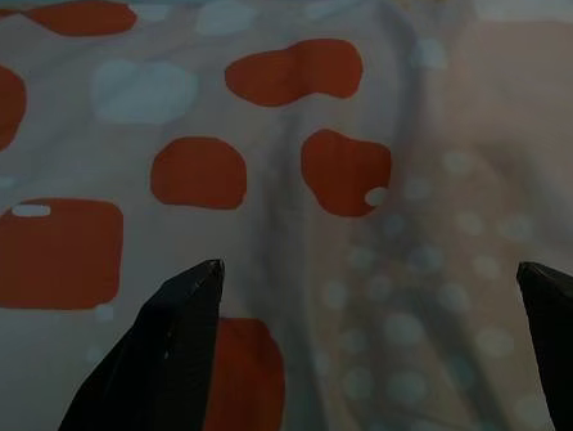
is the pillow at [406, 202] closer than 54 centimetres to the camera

yes

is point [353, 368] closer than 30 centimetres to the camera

yes

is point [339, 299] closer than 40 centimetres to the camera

yes

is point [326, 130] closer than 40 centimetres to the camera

yes

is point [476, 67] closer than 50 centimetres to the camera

yes

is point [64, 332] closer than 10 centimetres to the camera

no

